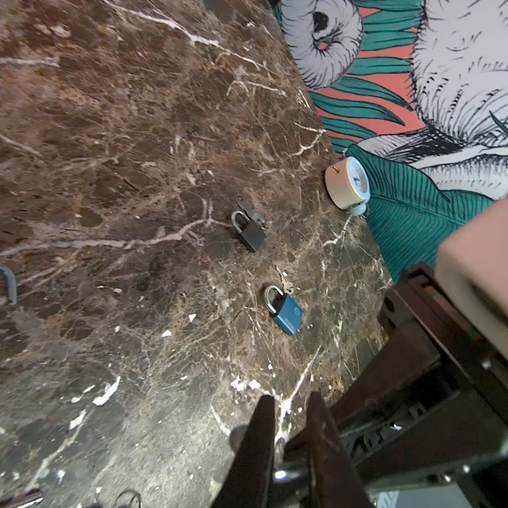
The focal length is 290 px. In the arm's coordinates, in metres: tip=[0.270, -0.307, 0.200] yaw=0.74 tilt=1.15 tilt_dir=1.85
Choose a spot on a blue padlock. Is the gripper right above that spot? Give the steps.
Blue padlock: pixel (285, 311)
Where the gripper would land: (104, 411)
Gap right in the image ≈ 0.172 m
Gap up in the image ≈ 0.101 m
Image right, in the arm's axes = (cos(yaw), sin(yaw)) = (cos(0.74), sin(0.74)) = (0.738, 0.674)
Image up, in the arm's axes = (-sin(yaw), cos(yaw)) = (-0.674, 0.738)
Move = gap right * image right + gap up * image up = 0.172 * (0.738, 0.674) + 0.101 * (-0.674, 0.738) = (0.059, 0.190) m
Target = tip + move = (0.270, -0.307) + (0.059, 0.190) = (0.329, -0.117) m
Length of the move = sqrt(0.059^2 + 0.190^2) = 0.199 m
Lined up (within 0.02 m)? 0.199 >= 0.02, so no
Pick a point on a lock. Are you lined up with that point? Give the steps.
Lock: pixel (251, 235)
Where the gripper would land: (104, 411)
Gap right in the image ≈ 0.112 m
Gap up in the image ≈ 0.177 m
Image right, in the arm's axes = (cos(yaw), sin(yaw)) = (cos(0.74), sin(0.74)) = (0.738, 0.674)
Image up, in the arm's axes = (-sin(yaw), cos(yaw)) = (-0.674, 0.738)
Move = gap right * image right + gap up * image up = 0.112 * (0.738, 0.674) + 0.177 * (-0.674, 0.738) = (-0.037, 0.206) m
Target = tip + move = (0.270, -0.307) + (-0.037, 0.206) = (0.233, -0.101) m
Length of the move = sqrt((-0.037)^2 + 0.206^2) = 0.209 m
Lined up (within 0.02 m)? 0.209 >= 0.02, so no
